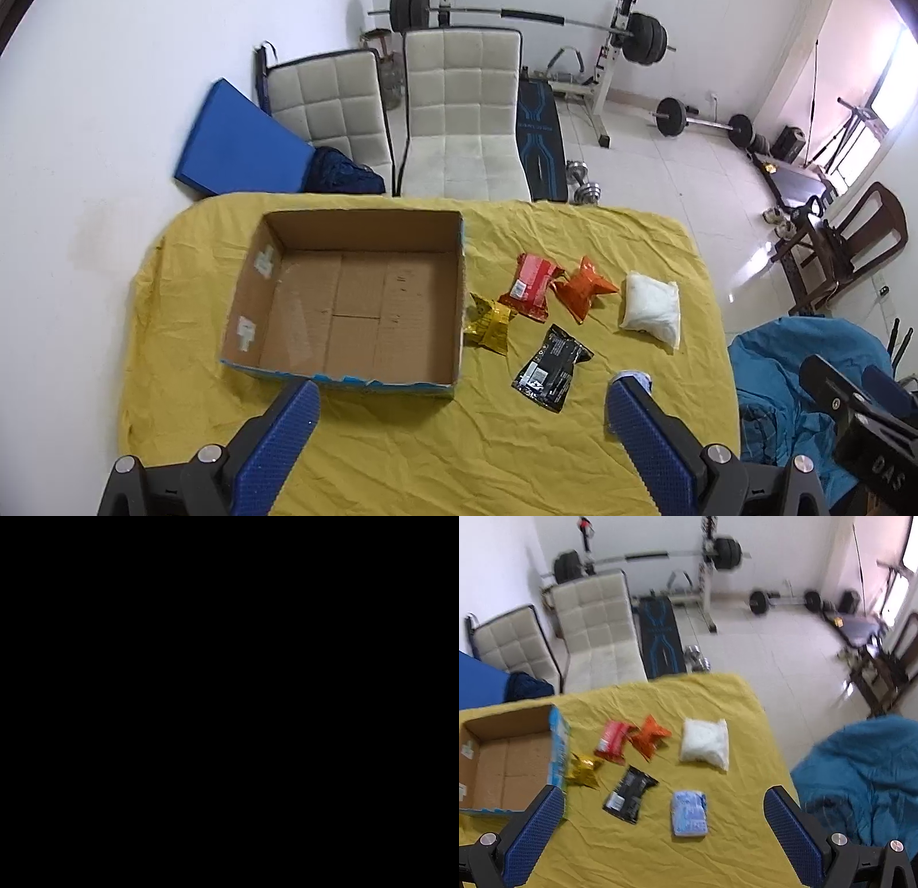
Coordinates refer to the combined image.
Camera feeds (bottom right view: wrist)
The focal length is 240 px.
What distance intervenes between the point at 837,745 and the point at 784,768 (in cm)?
43.8

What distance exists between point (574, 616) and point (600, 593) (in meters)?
0.180

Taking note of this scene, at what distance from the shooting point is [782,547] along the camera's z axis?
199.2 centimetres

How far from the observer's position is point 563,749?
19.59 inches

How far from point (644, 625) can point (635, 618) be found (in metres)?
0.256

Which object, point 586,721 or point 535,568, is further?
point 535,568

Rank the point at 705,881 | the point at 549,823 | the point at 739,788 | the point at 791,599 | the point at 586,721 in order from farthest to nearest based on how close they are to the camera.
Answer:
the point at 791,599, the point at 586,721, the point at 739,788, the point at 705,881, the point at 549,823

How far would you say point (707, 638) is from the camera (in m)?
2.033

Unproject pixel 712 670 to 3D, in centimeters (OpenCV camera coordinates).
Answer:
(18.2, -23.4, 178.1)

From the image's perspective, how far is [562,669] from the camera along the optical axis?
120.3 cm

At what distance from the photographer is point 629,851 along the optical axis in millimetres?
413

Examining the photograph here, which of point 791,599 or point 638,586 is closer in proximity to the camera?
point 638,586

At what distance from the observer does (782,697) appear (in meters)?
1.662

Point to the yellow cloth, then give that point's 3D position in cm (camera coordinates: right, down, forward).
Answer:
(626, 874), at (-11.9, 35.1, 38.3)

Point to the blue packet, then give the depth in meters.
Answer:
(689, 813), 0.436 meters

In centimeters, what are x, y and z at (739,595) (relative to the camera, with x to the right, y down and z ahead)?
(58.9, -118.9, 243.4)

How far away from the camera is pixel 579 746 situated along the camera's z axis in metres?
0.553

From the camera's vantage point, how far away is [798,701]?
1.654 m

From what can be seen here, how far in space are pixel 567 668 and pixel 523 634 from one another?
31.7cm
